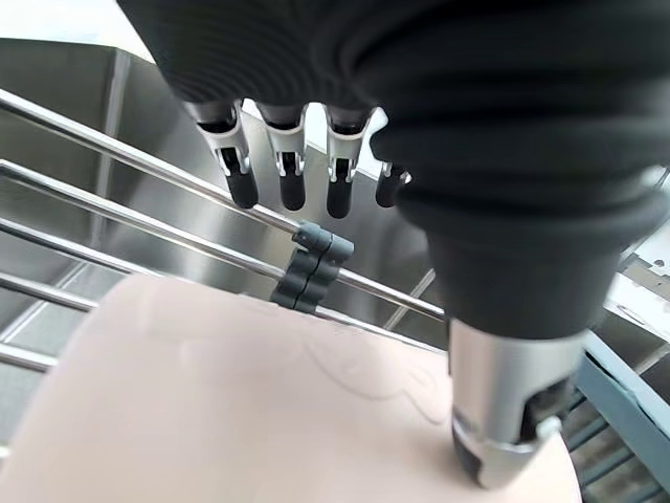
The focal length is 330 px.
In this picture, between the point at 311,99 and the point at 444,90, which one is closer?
the point at 444,90

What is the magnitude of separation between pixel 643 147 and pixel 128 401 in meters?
0.094

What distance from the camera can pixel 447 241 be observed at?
0.056 m

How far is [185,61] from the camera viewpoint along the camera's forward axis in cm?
7.2

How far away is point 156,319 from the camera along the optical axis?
8.0 centimetres

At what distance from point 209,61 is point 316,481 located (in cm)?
9.1

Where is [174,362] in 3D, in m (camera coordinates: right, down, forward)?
(-0.037, 0.020, 0.073)

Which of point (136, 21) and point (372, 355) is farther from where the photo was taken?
point (372, 355)

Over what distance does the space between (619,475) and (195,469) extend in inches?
8.36

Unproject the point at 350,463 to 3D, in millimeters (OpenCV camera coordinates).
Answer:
(2, 41, 70)

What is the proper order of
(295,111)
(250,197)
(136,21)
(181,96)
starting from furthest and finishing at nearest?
1. (250,197)
2. (295,111)
3. (181,96)
4. (136,21)

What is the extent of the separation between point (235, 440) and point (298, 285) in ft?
0.430

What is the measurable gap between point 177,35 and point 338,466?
0.094 meters

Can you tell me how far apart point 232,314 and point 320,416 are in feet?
0.118

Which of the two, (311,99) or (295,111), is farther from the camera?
(295,111)

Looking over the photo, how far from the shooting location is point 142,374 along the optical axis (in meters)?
0.069

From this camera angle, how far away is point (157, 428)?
6.3cm

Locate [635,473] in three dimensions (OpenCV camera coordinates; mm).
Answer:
(146, 101, 161)

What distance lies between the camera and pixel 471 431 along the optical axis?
70 mm

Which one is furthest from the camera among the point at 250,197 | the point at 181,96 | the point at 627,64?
the point at 250,197

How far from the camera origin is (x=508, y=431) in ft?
0.216

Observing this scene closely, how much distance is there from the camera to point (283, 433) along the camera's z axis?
0.231ft

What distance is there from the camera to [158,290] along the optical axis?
0.286ft
